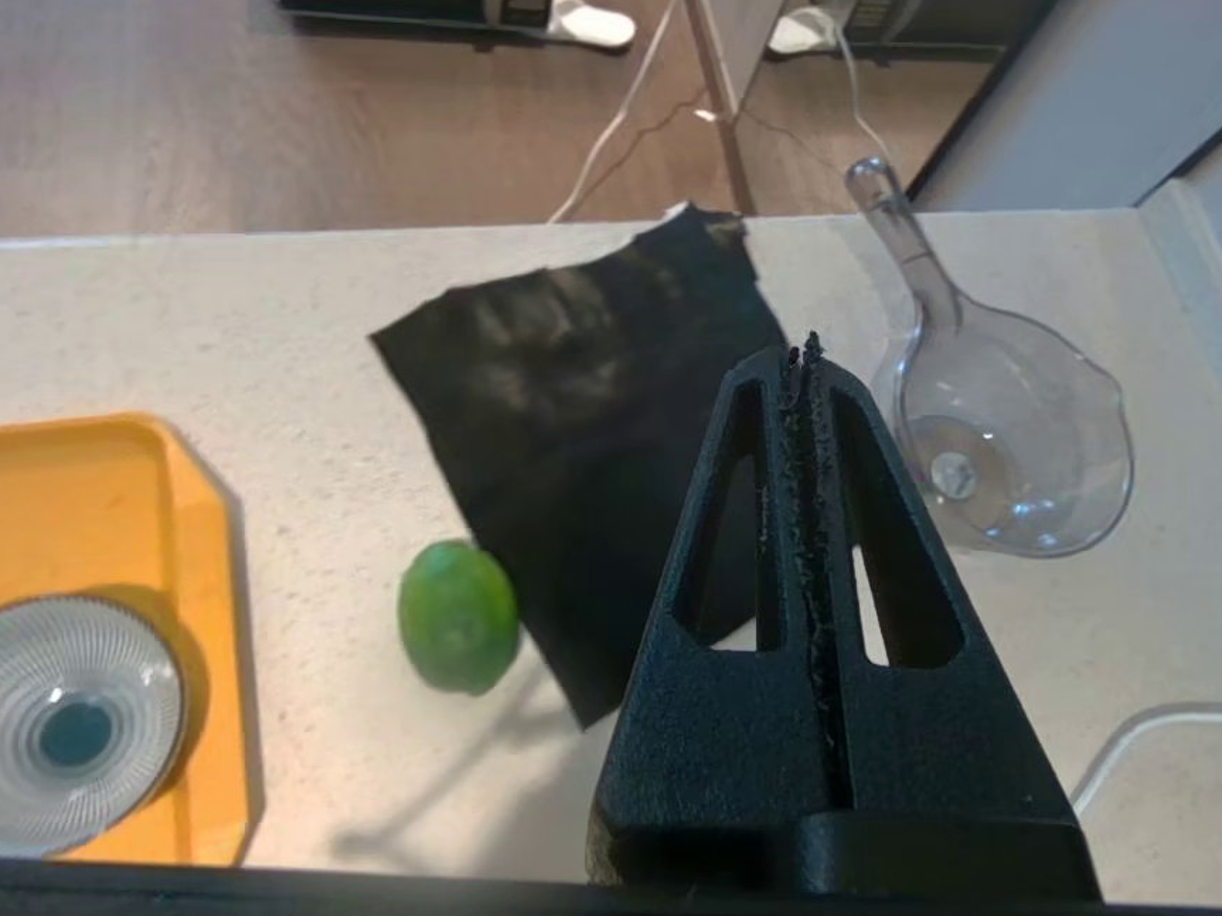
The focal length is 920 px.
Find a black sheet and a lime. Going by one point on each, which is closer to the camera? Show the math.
Black sheet: at (585, 385), depth ≈ 57.7 cm
Lime: at (458, 615), depth ≈ 46.0 cm
Compare the depths: 46.0 < 57.7
Answer: lime
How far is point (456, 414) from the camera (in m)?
0.554
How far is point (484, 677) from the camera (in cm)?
47.7
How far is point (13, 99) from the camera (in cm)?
145.8
